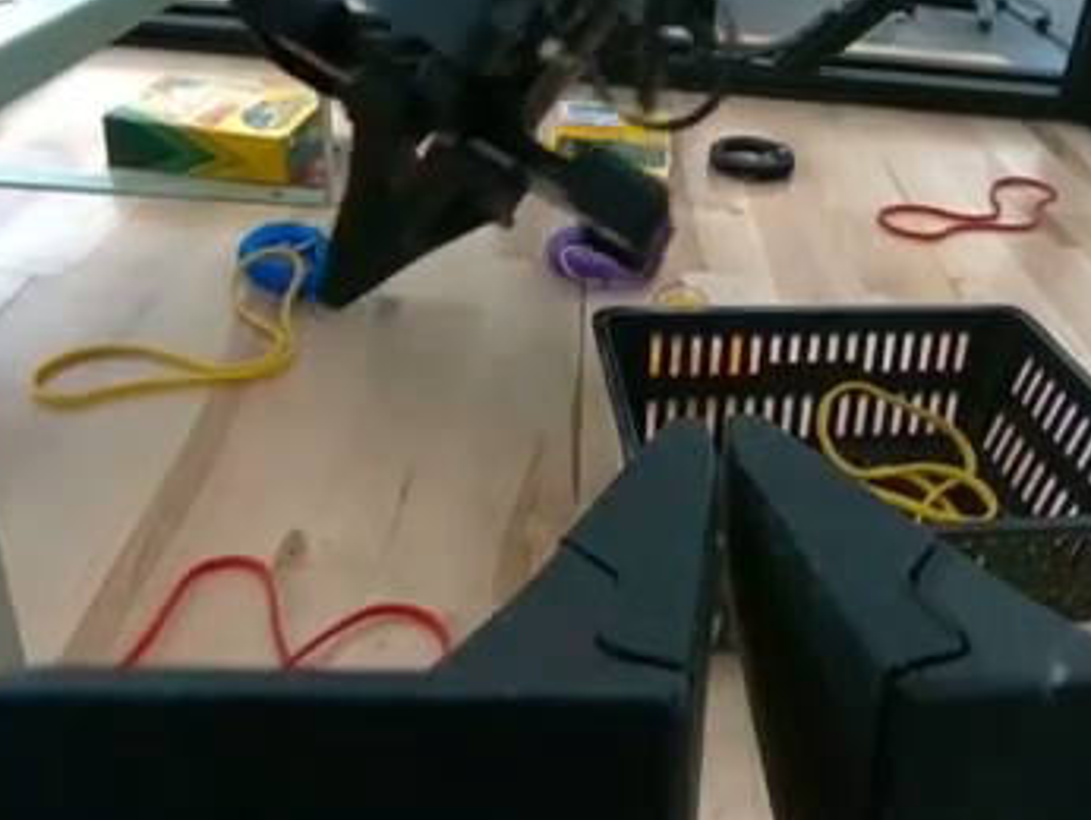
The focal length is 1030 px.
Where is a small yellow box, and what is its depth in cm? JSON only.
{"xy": [200, 127], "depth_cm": 53.0}
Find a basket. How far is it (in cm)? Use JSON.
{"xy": [944, 345], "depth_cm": 36.4}
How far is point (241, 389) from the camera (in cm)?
37.5
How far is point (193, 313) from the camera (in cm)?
41.9
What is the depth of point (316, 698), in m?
0.034
